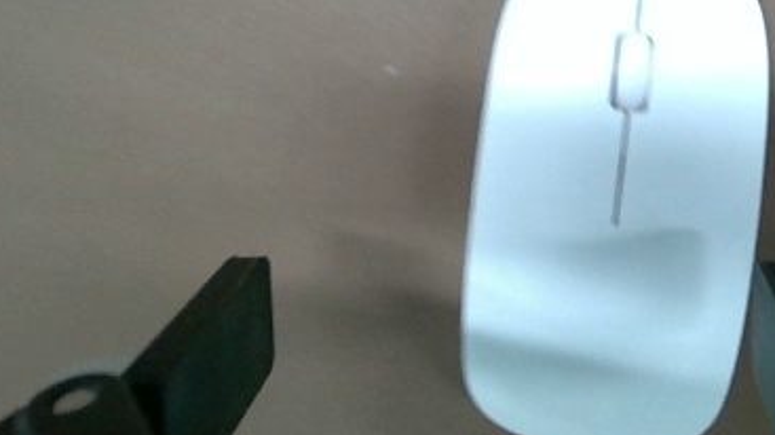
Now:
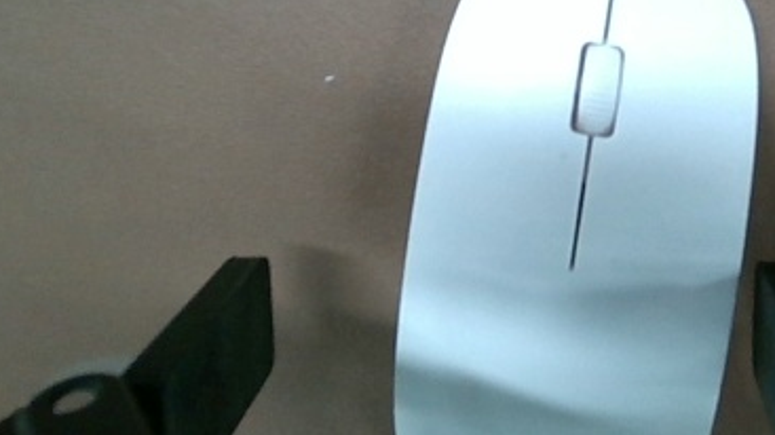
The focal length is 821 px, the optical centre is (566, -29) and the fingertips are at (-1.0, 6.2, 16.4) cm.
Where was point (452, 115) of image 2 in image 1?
[508, 98]
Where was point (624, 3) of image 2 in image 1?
out of view
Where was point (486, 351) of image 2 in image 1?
[537, 312]
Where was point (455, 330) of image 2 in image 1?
[512, 293]
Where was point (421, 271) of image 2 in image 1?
[485, 236]
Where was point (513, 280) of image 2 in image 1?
[563, 241]
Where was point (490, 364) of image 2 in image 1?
[541, 324]
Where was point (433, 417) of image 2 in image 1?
[498, 370]
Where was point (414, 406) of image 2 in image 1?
[483, 363]
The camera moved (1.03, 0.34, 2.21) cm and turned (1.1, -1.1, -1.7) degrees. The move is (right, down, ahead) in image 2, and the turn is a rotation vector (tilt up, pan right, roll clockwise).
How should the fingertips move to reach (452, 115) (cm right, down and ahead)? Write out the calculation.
In image 1: (508, 98)
Lens distortion: small
With the camera's turn undone = (508, 98) rotated by (-1.1, 1.1, 1.7) degrees = (520, 112)
Shift in x = 520 - 452 = 68 px
Pixels from centre = 520 - 566 = -46 px
Depth = (focal length * move right - pixels from centre * move ahead) / shift = (821 * 1.03 - (-46) * 2.21) / 68 = (845.63 - (-101.66)) / 68 = 947.29 / 68 = 13.9 cm
Right of the camera = (x - centre x) * depth / focal length = (452 - 566) * 13.9 / 821 = -1.9 cm
Down from the camera = (y - centre y) * depth / focal length = (115 - (-29)) * 13.9 / 821 = 2.4 cm
From the fingertips = (right, down, depth) - fingertips = (-1.9, 2.4, 13.9) - (-1.0, 6.2, 16.4) = (-0.9, -3.8, -2.5) cm
Between the fingers? no
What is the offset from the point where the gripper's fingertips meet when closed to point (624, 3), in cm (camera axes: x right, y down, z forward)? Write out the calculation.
In image 1: out of view, so can't triangulate
Depth by eye ≈ 14.8 cm
Right of the camera = (x - centre x) * depth / focal length = (624 - 566) * 14.8 / 821 = 1.0 cm
Down from the camera = (y - centre y) * depth / focal length = (3 - (-29)) * 14.8 / 821 = 0.6 cm
From the fingertips = (right, down, depth) - fingertips = (1.0, 0.6, 14.8) - (-1.0, 6.2, 16.4) = (2.0, -5.6, -1.6) cm
Between the fingers? no
